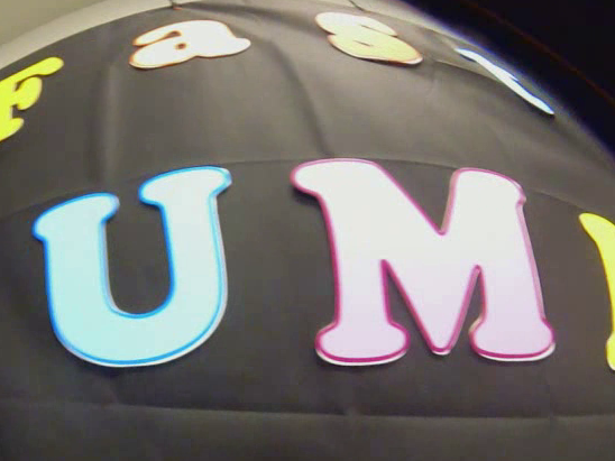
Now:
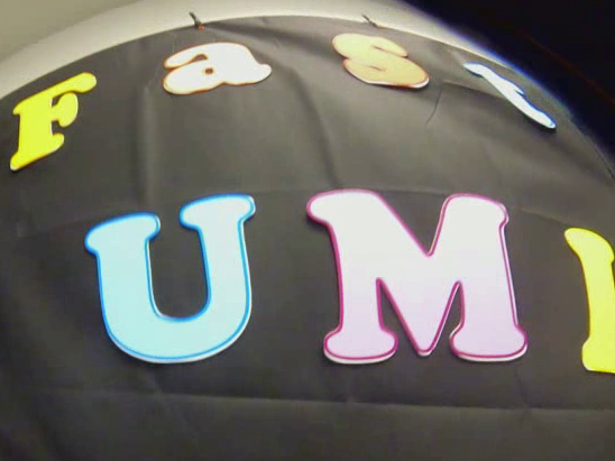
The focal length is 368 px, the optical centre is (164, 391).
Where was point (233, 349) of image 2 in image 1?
[204, 350]
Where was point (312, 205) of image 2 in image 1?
[299, 175]
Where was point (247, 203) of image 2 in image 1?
[221, 175]
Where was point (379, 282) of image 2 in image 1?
[385, 264]
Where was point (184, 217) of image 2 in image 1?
[145, 193]
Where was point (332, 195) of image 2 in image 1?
[323, 164]
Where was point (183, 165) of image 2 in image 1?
[147, 139]
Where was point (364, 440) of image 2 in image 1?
[365, 459]
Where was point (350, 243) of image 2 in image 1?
[346, 219]
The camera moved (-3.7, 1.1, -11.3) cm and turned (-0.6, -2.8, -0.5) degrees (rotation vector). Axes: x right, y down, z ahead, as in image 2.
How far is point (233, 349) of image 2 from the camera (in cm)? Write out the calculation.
Same point in image 1: (204, 350)
Lens distortion: too large to triangulate
Depth by eye ≈ 60.9 cm
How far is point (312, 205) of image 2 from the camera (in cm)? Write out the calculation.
Same point in image 1: (299, 175)
Lens distortion: too large to triangulate
Depth by eye ≈ 49.8 cm
